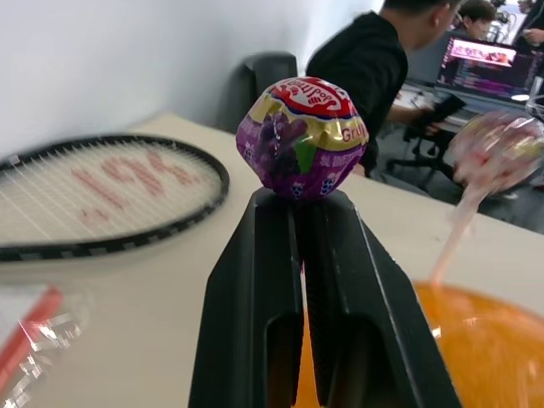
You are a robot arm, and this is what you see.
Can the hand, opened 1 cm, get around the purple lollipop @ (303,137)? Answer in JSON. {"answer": false}
